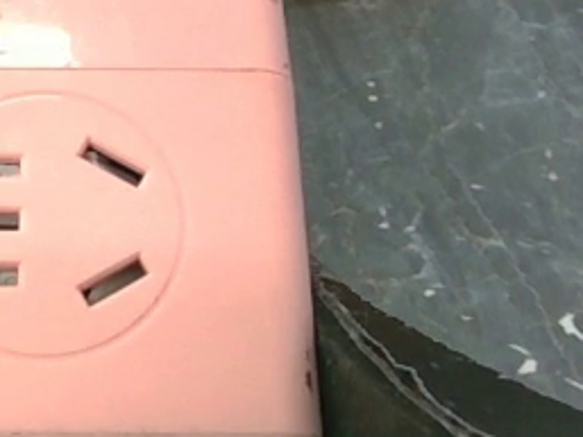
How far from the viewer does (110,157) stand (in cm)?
11.1

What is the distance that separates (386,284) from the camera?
0.396m

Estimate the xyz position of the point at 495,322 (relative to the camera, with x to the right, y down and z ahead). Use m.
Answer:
(0.073, 0.038, 0.396)

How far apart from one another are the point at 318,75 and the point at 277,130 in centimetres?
32.5

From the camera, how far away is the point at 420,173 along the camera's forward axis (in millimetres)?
422

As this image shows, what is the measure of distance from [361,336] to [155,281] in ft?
0.073

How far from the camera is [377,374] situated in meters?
0.097

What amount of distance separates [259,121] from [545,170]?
1.092 feet

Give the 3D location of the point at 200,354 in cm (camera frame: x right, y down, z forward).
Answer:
(-1.0, 1.4, 10.5)

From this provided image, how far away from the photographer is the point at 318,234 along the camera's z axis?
40.0 centimetres

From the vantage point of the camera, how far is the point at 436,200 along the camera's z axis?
0.418m

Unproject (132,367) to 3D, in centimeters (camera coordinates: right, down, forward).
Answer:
(-1.7, 1.6, 10.3)

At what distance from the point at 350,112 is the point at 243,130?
31.8 centimetres

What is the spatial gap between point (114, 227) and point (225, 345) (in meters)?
0.017

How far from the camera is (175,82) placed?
4.56 inches

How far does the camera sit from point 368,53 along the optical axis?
447mm

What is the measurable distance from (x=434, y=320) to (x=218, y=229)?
0.290 metres

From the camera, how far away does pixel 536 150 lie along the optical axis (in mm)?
437
